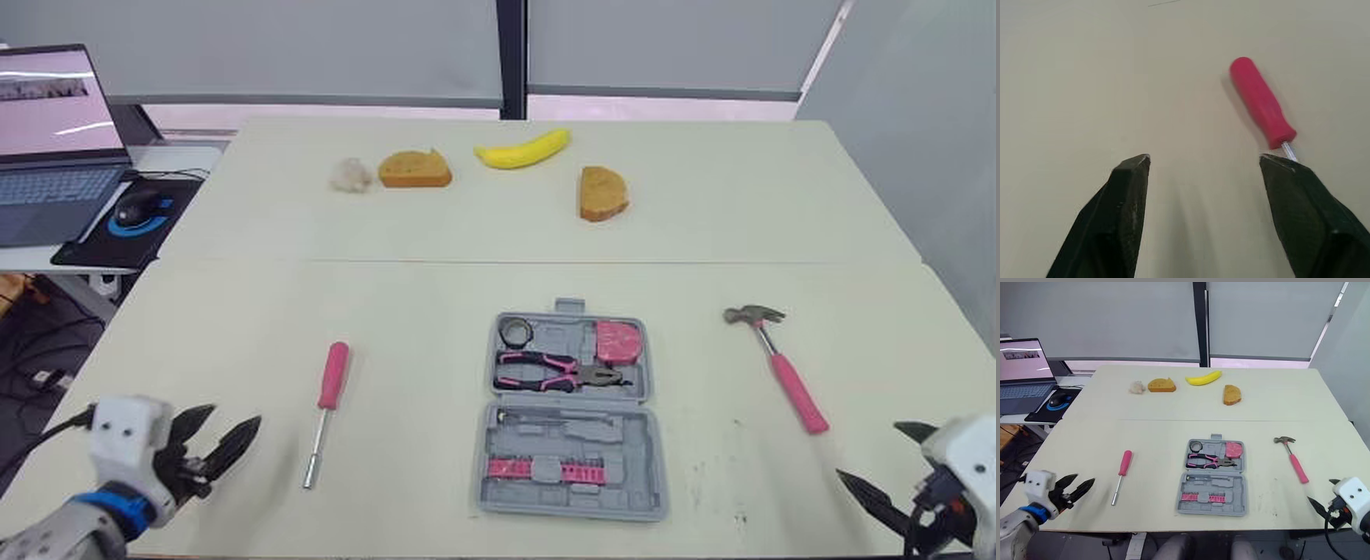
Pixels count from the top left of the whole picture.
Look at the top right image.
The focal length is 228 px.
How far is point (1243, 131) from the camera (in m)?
0.171
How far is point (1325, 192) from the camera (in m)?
0.065
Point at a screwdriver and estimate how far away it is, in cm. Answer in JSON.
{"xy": [1260, 107], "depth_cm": 17.0}
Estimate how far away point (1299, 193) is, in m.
0.068
